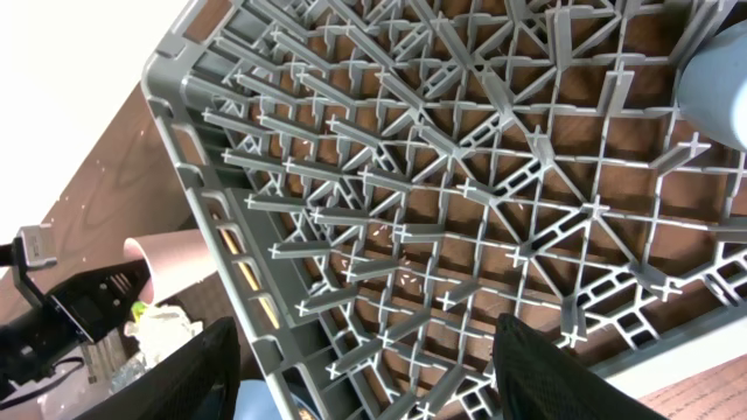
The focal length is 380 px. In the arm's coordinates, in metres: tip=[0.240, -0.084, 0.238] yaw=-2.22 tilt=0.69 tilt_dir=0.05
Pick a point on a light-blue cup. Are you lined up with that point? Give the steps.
Light-blue cup: at (712, 92)
Where the gripper would land if lowered vertically: (510, 272)
Offset right in the picture ≈ 0.113 m
Offset up in the picture ≈ 0.104 m
Picture right, in the arm's axes = (cos(yaw), sin(yaw)) = (cos(-2.22), sin(-2.22)) = (-0.605, -0.797)
Picture up, in the arm's axes = (-sin(yaw), cos(yaw)) = (0.797, -0.605)
Move = offset right × picture right + offset up × picture up = 0.113 × (-0.605, -0.797) + 0.104 × (0.797, -0.605) = (0.015, -0.153) m
Target = tip + move = (0.240, -0.084) + (0.015, -0.153) = (0.255, -0.237) m
Length of the move = √(0.015² + (-0.153)²) = 0.154 m
Lined up (within 0.02 m)? 0.154 ≥ 0.02, so no
